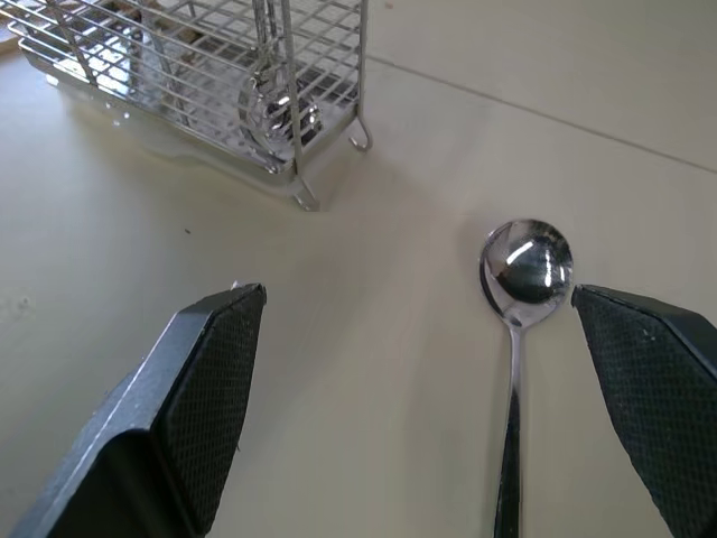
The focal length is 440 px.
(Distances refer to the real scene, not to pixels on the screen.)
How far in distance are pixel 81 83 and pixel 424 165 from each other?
22.1 centimetres

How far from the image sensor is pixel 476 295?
208mm

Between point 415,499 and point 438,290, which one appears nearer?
point 415,499

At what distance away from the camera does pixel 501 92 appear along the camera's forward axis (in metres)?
0.31

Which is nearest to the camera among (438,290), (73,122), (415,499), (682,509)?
(682,509)

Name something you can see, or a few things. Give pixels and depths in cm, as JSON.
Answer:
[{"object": "spoon", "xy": [527, 262], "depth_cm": 21.4}]

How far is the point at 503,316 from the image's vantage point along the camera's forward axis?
20.1 centimetres

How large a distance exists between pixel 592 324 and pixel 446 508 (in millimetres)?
100

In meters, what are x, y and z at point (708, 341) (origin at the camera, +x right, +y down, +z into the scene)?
(0.056, 0.011, 0.069)

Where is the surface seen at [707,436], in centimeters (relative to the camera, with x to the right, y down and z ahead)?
(5.2, 2.4, 6.3)

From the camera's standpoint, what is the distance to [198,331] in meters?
0.07

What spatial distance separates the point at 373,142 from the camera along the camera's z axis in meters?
0.27

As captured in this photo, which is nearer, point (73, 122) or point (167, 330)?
point (167, 330)

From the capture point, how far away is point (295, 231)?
0.753ft

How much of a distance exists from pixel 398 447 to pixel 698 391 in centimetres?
12.2

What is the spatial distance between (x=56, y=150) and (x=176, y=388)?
0.877 ft

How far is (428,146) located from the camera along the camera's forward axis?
0.27 m

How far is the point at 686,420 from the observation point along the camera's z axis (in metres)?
0.07
